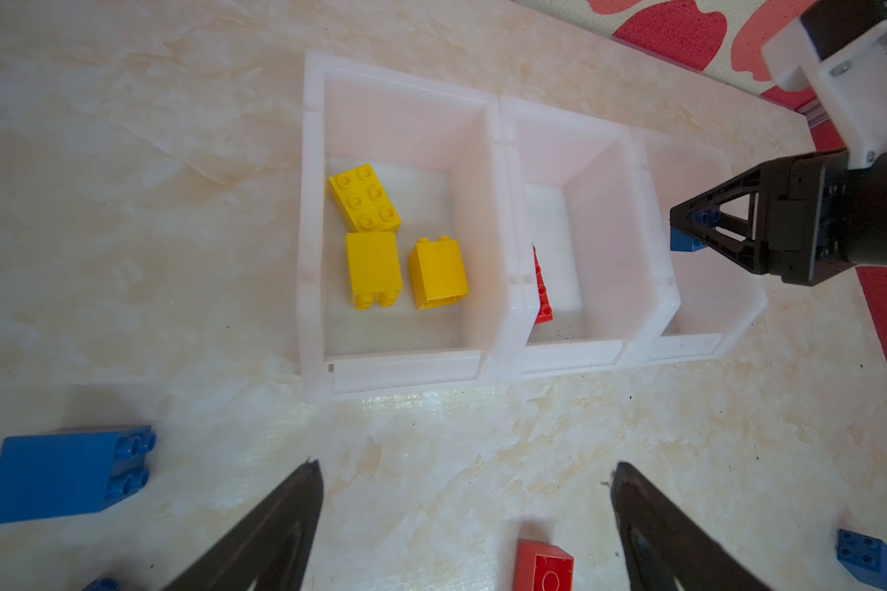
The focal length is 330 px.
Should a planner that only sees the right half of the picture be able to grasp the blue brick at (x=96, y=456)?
No
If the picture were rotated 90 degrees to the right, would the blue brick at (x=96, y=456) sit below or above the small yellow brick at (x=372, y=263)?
Above
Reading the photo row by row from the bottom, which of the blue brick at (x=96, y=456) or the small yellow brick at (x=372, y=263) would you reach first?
The blue brick
